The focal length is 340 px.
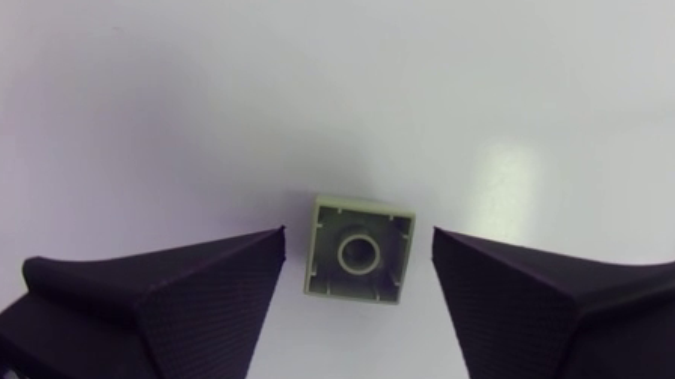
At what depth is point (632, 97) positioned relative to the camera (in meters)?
0.120

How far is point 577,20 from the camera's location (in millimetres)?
117

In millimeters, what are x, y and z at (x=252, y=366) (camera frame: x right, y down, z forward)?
(-38, 78, 133)

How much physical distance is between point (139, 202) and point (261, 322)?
72 mm

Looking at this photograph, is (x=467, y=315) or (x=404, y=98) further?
(x=404, y=98)

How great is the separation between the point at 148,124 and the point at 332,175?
0.078 m

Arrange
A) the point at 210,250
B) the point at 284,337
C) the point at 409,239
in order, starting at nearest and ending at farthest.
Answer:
1. the point at 210,250
2. the point at 409,239
3. the point at 284,337

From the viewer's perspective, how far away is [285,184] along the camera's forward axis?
0.125 m

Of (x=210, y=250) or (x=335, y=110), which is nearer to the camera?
(x=210, y=250)

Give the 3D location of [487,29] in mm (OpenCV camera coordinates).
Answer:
(61, -64, 118)

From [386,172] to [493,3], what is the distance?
0.085 metres

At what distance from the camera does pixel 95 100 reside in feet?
0.402

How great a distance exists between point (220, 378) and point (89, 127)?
0.121 meters

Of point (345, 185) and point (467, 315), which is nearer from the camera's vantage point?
point (467, 315)

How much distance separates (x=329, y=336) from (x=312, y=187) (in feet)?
0.201

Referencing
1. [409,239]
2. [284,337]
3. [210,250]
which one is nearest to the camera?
[210,250]

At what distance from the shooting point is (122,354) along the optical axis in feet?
0.138

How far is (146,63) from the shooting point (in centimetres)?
12.1

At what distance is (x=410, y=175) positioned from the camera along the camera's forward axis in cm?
12.4

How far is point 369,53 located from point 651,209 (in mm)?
168

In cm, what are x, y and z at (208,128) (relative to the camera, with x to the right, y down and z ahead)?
(-5.0, -2.2, 12.3)

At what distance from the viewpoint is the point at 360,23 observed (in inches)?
4.69

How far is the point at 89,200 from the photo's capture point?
4.99 inches
